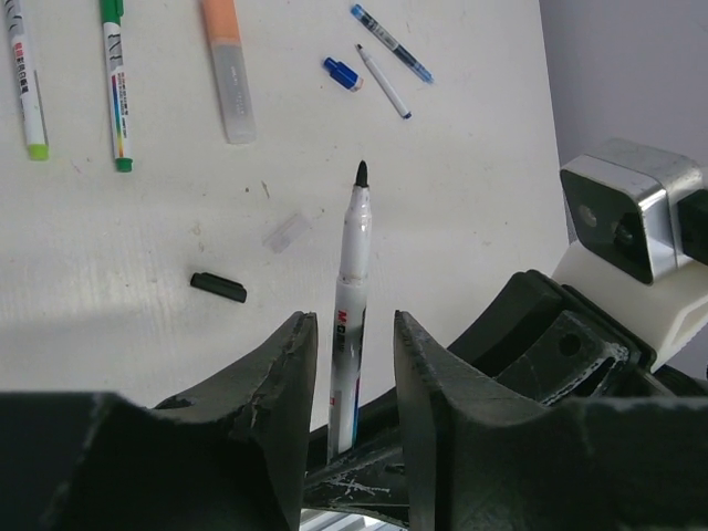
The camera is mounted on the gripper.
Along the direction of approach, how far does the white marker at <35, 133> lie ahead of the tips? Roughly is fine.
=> 15 centimeters
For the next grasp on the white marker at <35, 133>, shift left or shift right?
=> left
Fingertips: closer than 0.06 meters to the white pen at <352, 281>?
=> yes
